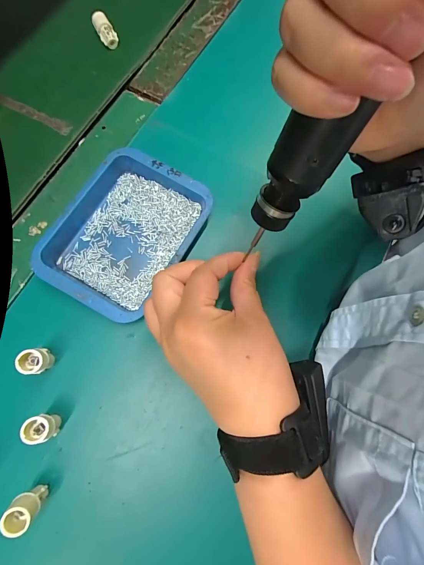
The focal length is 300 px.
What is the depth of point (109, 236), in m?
0.278
